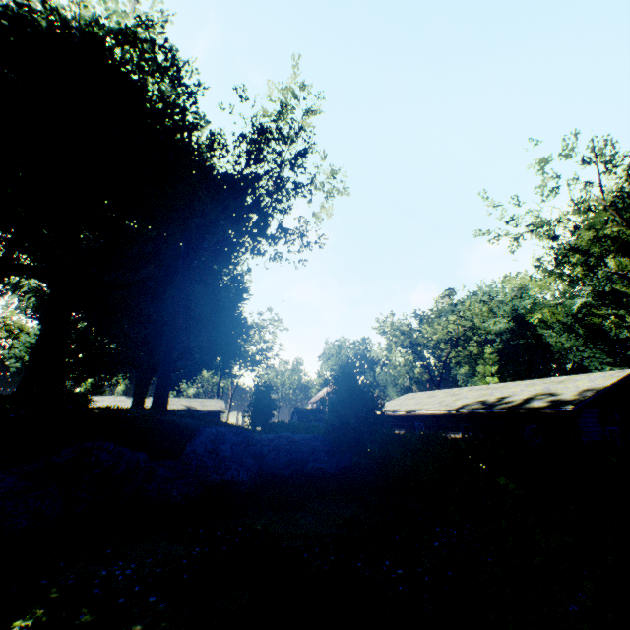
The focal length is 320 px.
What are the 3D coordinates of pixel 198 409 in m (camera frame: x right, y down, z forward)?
(-17.46, 14.07, 47.16)

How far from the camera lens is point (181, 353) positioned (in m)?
39.8

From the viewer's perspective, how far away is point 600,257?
2525 cm

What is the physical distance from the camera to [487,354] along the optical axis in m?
69.3

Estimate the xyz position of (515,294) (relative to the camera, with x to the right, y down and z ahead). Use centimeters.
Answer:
(4356, -439, 6850)

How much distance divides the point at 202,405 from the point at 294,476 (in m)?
39.7

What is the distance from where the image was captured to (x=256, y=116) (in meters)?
17.2

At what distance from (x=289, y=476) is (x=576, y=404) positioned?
1438 cm

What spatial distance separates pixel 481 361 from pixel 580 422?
2273 inches

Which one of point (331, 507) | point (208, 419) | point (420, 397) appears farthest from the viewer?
point (420, 397)

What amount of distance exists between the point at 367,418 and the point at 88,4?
1056 inches

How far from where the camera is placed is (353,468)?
49.9 ft

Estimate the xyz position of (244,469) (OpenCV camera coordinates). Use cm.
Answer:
(-279, 611, 1248)

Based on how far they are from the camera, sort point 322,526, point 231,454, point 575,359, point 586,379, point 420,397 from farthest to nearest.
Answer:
1. point 575,359
2. point 420,397
3. point 586,379
4. point 231,454
5. point 322,526

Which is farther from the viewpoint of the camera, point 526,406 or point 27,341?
point 27,341

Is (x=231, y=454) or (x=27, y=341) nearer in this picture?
(x=231, y=454)

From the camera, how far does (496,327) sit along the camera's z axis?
66938 millimetres

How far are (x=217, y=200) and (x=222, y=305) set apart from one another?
14.5 metres

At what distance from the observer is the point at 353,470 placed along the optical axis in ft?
49.3

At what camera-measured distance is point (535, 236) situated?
87.9 ft

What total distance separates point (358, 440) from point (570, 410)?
12.0m

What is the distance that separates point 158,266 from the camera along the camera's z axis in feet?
108

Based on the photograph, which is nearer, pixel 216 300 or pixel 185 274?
pixel 185 274
